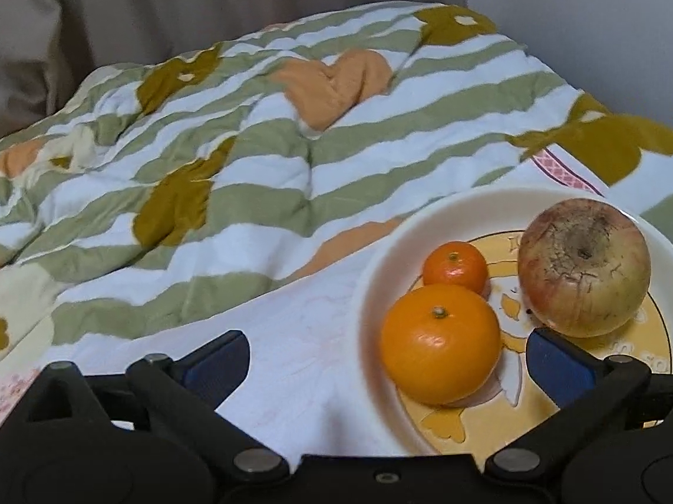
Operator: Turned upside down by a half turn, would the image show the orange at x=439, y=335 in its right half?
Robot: No
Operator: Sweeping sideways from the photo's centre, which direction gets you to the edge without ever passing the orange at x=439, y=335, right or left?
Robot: Left
